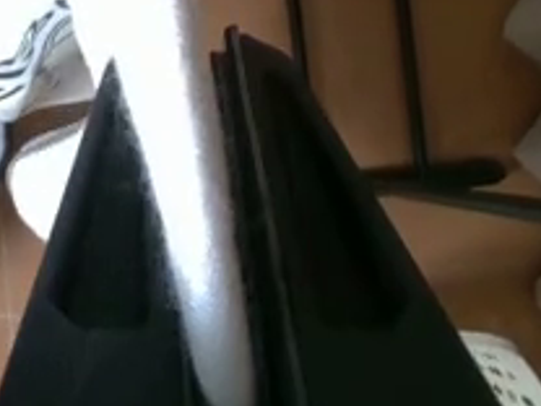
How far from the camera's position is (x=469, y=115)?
1247 millimetres

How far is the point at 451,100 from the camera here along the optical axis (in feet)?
4.065

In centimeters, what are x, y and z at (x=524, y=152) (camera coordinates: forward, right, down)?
(129.5, 36.2, -7.9)

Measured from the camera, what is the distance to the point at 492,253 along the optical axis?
127.5 cm

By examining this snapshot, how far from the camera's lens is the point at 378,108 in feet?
4.008

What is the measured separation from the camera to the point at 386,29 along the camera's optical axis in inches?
47.76

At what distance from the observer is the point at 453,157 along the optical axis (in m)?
1.248

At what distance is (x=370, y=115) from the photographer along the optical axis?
122.1 cm

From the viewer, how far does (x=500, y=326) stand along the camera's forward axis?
128.7 centimetres

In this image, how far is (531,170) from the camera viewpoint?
1.274 metres
